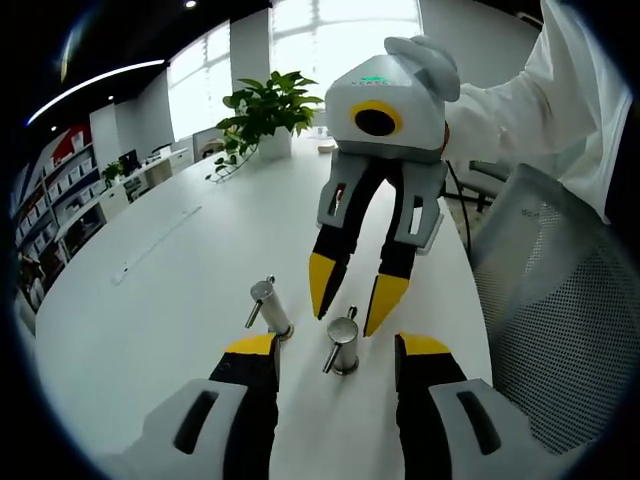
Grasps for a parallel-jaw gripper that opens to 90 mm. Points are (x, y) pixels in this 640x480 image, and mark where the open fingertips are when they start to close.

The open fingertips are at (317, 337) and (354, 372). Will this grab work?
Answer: Yes

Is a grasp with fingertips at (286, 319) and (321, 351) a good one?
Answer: No

